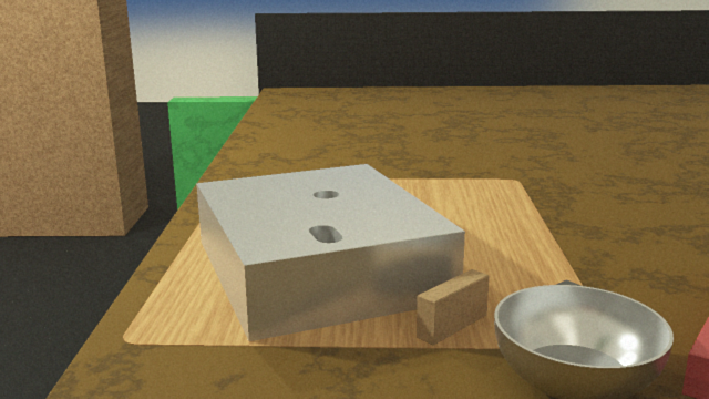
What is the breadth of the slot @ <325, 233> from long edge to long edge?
~2.2 centimeters
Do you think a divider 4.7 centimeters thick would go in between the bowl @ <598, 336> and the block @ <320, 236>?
Yes
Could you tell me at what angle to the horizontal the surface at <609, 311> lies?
~75 deg
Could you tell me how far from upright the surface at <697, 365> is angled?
~0 deg
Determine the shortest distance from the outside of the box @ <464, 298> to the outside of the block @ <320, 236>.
~1.5 centimeters
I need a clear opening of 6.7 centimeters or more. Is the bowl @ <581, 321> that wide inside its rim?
Yes
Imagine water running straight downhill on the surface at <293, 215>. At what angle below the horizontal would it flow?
~0 deg
